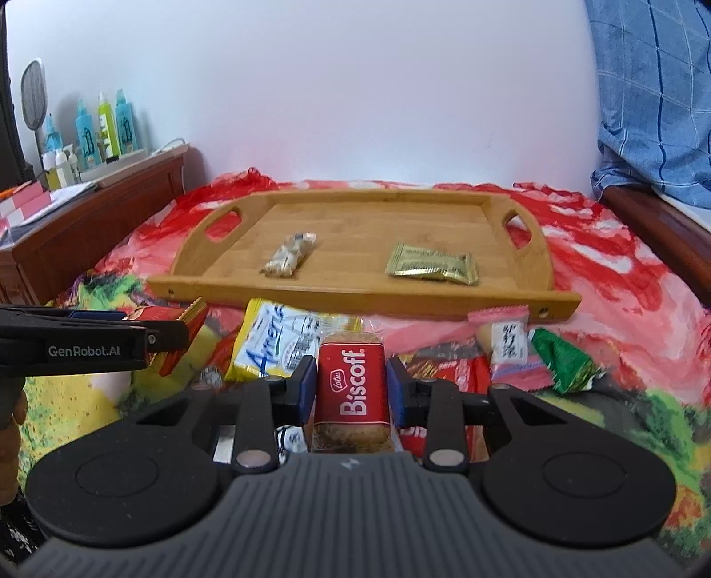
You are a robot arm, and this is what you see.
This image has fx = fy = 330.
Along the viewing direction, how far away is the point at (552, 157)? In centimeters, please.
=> Roughly 57.6 centimeters from the viewpoint.
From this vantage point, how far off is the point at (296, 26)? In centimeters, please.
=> Somewhere near 53.8 centimeters.
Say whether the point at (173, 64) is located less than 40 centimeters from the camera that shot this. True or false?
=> False
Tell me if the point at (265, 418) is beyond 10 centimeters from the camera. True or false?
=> False
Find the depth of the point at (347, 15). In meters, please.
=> Its depth is about 0.511 meters.
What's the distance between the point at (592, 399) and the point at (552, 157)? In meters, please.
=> I'd say 0.601 meters.
